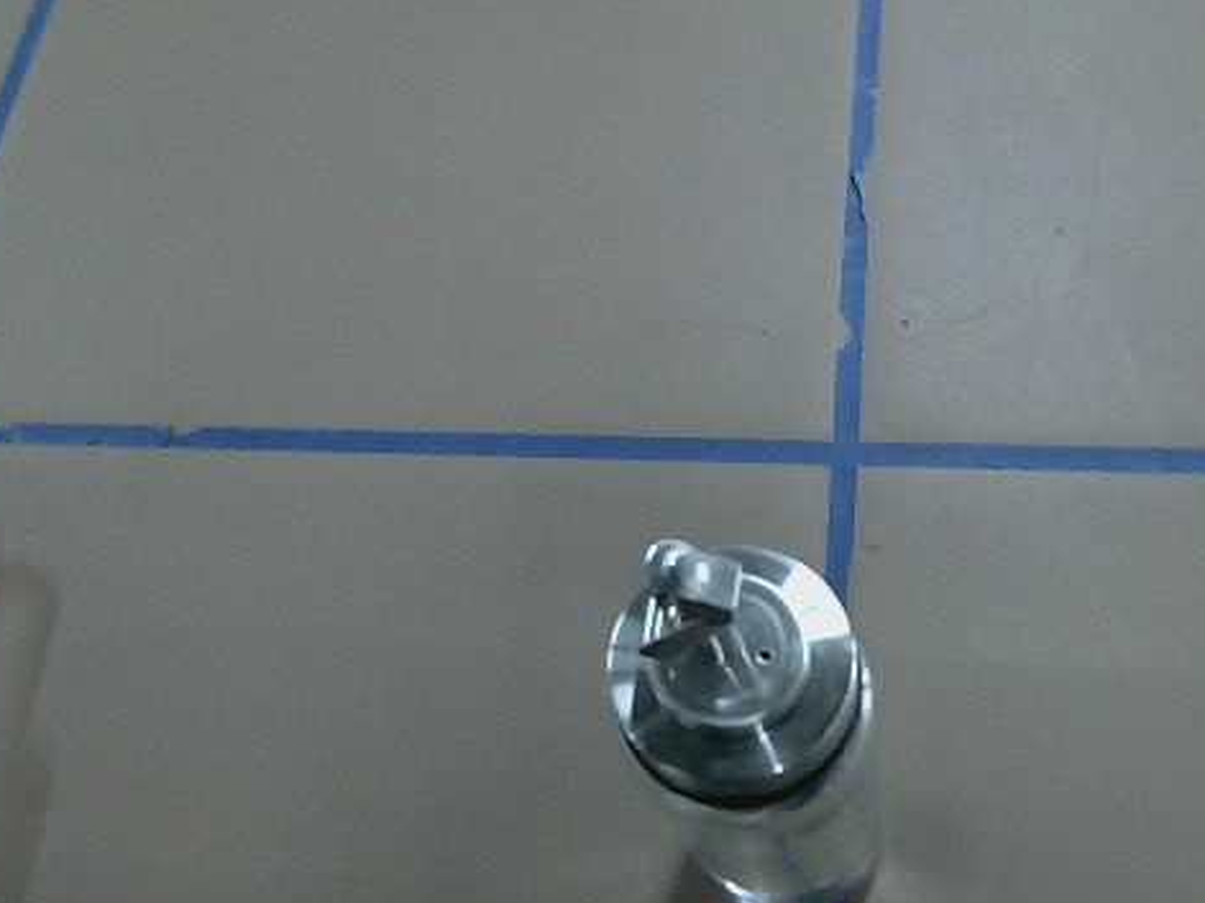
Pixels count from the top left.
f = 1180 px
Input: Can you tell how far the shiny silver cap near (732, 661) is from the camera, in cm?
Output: It's 23.2 centimeters away.
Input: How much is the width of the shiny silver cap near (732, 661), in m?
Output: I'd say 0.052 meters.
